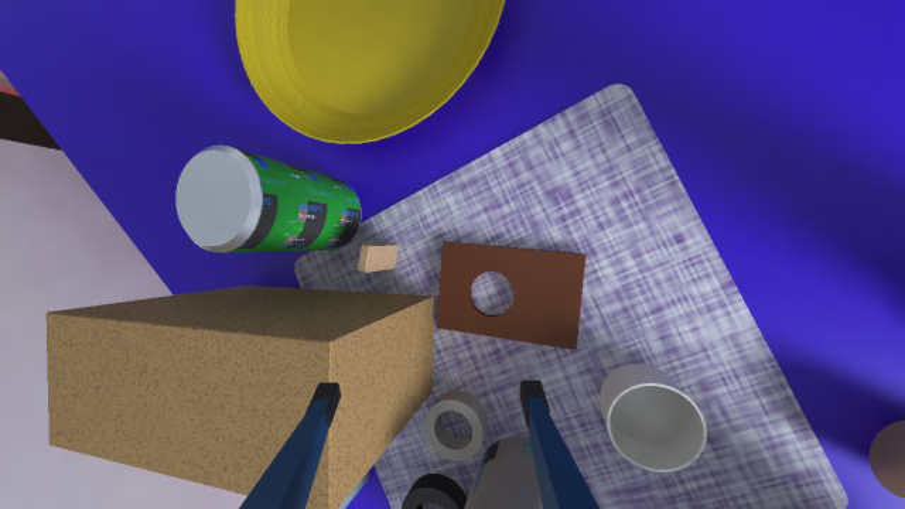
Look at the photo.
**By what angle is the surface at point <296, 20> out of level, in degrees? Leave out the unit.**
0

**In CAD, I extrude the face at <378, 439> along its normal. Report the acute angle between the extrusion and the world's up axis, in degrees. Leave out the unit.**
90

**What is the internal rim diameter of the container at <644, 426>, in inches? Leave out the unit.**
2.1

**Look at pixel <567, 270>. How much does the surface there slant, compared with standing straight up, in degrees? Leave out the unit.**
90

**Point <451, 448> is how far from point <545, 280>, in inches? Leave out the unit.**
6.1

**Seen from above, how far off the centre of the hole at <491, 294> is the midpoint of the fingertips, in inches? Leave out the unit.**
0.7

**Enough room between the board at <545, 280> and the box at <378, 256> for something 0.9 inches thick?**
Yes.

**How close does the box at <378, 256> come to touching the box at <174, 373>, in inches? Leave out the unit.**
0.9

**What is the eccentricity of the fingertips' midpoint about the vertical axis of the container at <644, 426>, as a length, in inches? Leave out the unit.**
5.0

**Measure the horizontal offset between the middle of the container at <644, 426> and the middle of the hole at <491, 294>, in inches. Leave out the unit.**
5.3

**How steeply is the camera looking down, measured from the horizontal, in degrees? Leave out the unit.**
74

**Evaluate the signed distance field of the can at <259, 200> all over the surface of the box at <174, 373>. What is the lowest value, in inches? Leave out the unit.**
1.5

